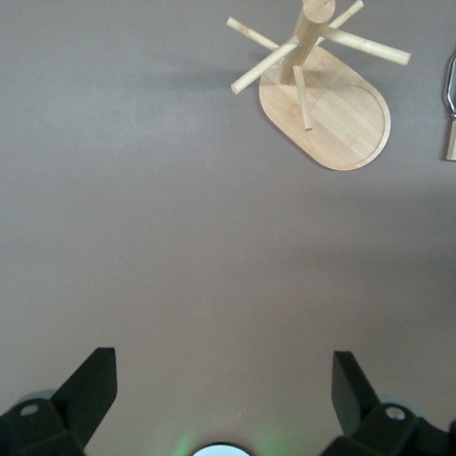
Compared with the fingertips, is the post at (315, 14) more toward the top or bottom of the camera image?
top
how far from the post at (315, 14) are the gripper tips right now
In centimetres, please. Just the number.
26.0
